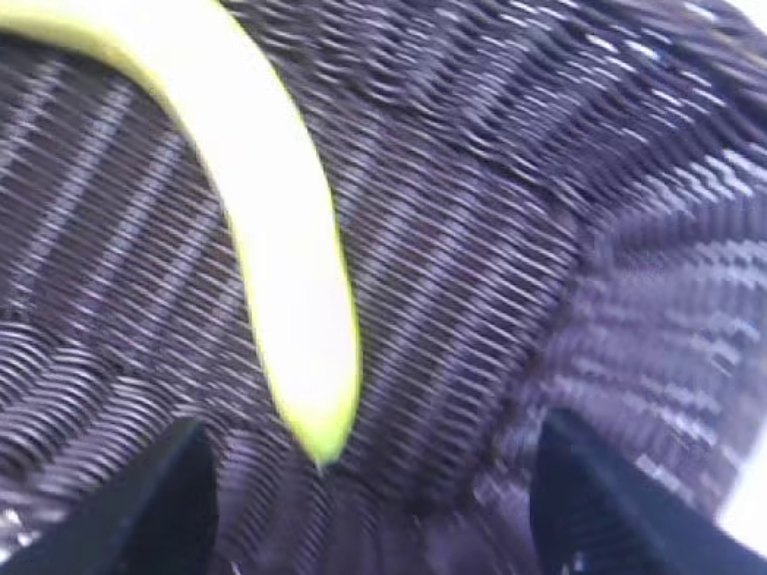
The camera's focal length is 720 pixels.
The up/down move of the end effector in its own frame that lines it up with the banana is two inches up.
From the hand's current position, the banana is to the left.
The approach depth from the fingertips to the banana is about six inches.
